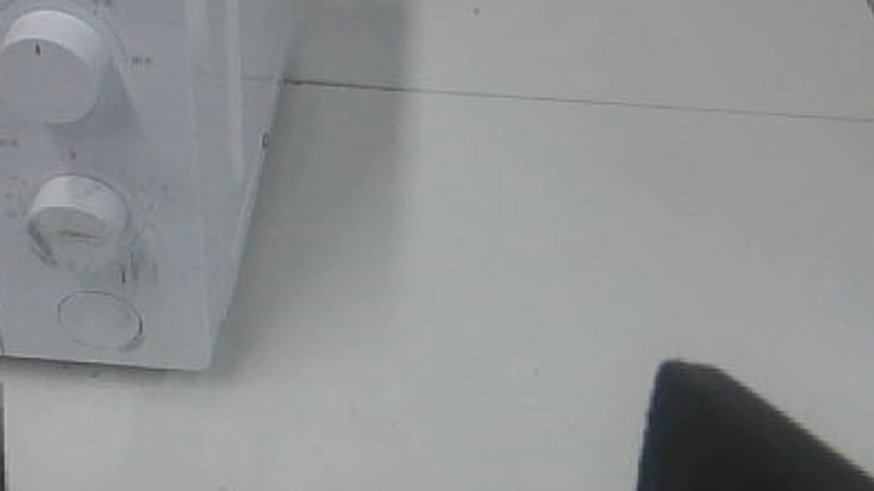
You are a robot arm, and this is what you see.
how far left or right do the fingers have to go to be in line with the round button at pixel 98,321
Measure in centimeters.
left 8.9
Give me the fingertip distance to the knob at pixel 54,58. Measure in centimeters. Digits only.
27.1
gripper pushed 60 cm where it points... still short of the round button at pixel 98,321?
no
